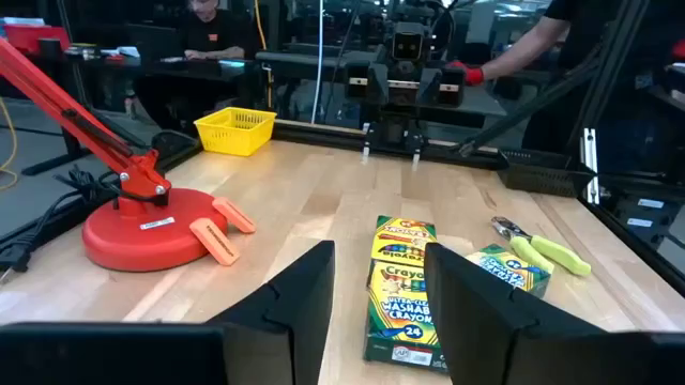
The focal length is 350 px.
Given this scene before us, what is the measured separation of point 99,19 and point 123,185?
3032 millimetres

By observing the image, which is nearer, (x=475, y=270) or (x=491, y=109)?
(x=475, y=270)

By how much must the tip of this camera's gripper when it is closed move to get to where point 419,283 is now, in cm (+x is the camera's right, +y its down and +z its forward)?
(6.0, 6.5, 22.3)

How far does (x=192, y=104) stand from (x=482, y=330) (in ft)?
8.75

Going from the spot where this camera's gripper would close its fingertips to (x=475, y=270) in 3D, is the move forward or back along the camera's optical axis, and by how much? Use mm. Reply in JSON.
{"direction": "back", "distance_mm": 26}

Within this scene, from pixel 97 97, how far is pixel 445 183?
14.035 ft

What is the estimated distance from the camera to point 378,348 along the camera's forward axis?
0.27 metres

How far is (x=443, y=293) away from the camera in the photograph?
0.09 m

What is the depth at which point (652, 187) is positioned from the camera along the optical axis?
2.277 feet

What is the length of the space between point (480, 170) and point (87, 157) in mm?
3150

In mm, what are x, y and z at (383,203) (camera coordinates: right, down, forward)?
(59, 12, 538)

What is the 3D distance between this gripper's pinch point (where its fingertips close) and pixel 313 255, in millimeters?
25

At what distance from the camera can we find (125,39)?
2373 mm

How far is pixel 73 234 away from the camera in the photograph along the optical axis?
387 mm

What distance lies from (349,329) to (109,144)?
0.991 feet

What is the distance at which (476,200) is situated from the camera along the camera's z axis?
58.5 cm

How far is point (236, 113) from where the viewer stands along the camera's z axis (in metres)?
0.77

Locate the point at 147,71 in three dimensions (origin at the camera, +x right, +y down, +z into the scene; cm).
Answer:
(-118.6, -74.7, 205.2)

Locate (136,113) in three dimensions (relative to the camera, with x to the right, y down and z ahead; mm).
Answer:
(-2205, -868, 3622)

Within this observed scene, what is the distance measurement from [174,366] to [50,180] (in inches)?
118.87

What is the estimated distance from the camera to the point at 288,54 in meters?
1.10

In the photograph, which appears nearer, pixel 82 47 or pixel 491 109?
pixel 491 109

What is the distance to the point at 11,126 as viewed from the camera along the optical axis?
2868mm

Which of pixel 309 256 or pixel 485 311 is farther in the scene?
pixel 309 256

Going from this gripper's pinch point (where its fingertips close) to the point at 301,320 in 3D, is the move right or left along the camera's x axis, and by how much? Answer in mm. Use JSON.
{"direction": "left", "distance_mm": 18}

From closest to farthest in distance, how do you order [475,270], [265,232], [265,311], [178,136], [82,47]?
[265,311]
[475,270]
[265,232]
[178,136]
[82,47]

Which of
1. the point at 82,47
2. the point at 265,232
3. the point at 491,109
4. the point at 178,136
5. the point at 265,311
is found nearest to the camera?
the point at 265,311
